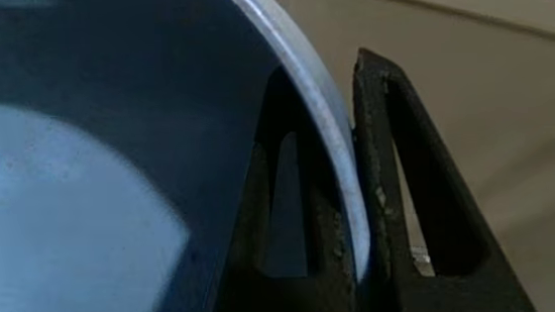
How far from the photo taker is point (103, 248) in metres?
0.16

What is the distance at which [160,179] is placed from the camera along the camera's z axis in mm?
158

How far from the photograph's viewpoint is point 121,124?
157 millimetres

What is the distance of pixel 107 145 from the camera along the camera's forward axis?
0.16 m

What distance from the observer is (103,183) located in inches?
6.25

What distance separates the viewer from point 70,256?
0.16 meters
